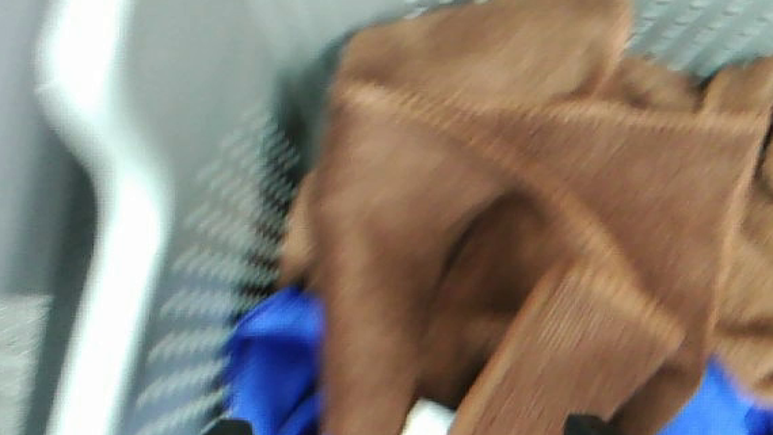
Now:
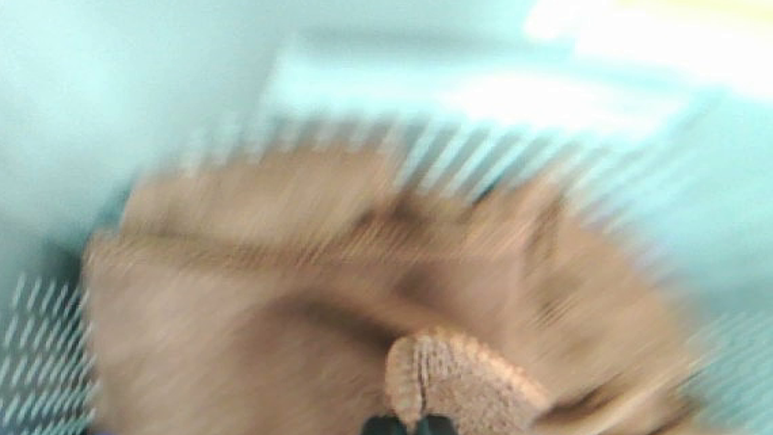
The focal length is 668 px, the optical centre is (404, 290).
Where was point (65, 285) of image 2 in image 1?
[283, 101]
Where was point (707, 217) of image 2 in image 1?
out of view
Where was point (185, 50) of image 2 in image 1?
out of view
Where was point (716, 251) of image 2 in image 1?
out of view
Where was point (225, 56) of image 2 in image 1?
out of view
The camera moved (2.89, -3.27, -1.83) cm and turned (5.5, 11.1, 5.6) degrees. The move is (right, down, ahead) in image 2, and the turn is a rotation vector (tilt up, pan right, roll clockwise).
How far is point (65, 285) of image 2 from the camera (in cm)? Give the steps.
In image 1: (283, 101)
Lens distortion: small
Corrected for the turn = (283, 101) rotated by (-5.5, -11.1, -5.6) degrees = (131, 179)
Shift in y = 179 - 285 = -106 px
Pixels from centre = 179 - 290 = -111 px
Depth = (focal length * move down - pixels from centre * move ahead) / shift = (668 * (-3.27) - (-111) * (-1.83)) / (-106) = (-2184.36 - 203.13) / (-106) = -2387.49 / (-106) = 22.5 cm
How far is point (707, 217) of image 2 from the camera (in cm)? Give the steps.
In image 1: out of view, so can't triangulate
Depth by eye ~ 32.9 cm
